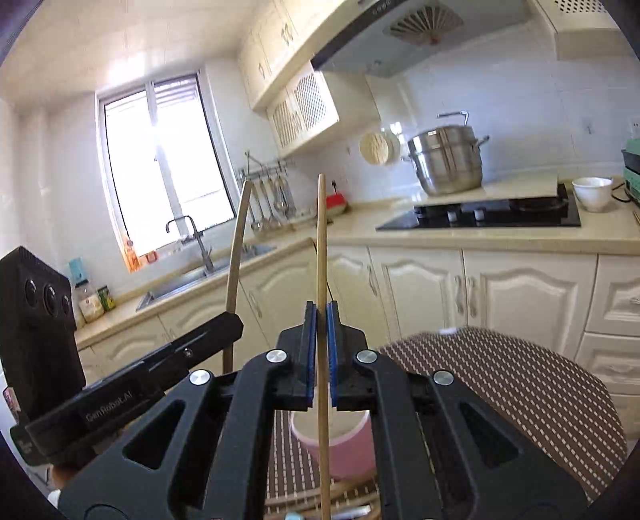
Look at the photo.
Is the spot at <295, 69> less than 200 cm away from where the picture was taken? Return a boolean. True
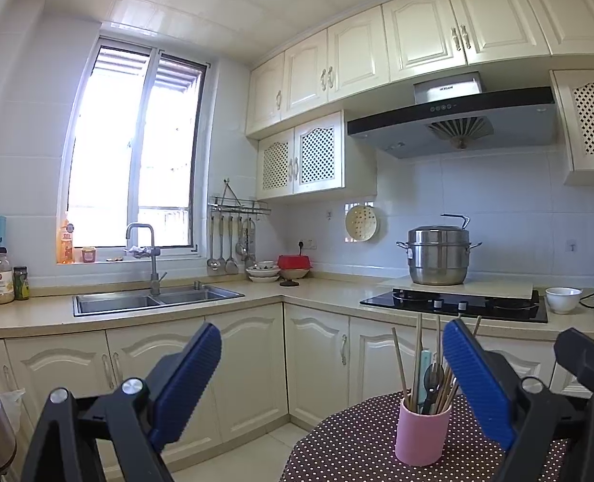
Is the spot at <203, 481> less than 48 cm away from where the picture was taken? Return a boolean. False
